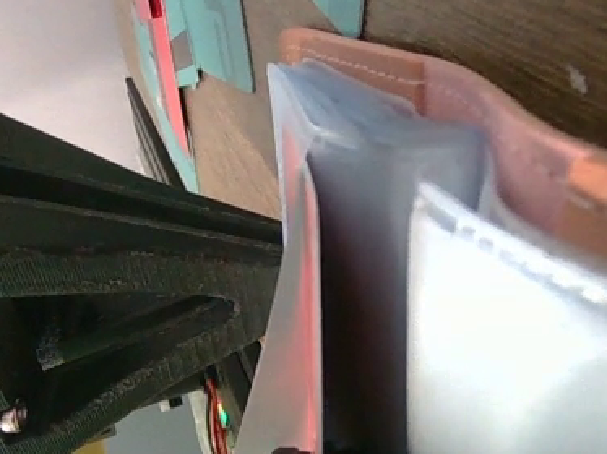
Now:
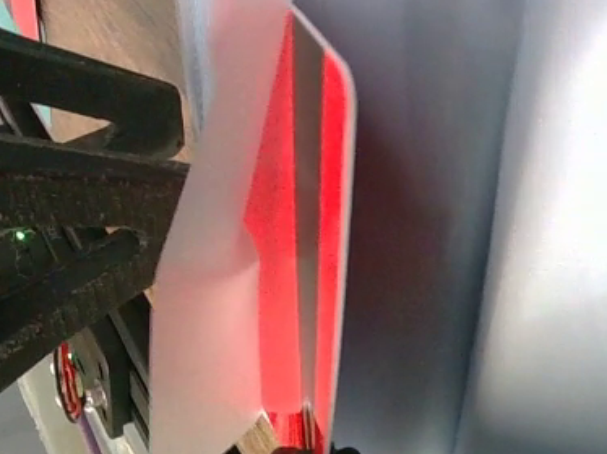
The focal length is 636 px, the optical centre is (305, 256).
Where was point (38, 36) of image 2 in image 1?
[186, 142]
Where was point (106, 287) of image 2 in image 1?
moved
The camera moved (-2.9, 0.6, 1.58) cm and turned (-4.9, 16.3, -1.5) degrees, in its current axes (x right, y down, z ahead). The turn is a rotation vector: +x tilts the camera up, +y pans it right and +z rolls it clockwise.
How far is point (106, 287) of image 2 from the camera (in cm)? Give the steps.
Same point in image 1: it moved, so can't triangulate
Depth ≈ 10.9 cm
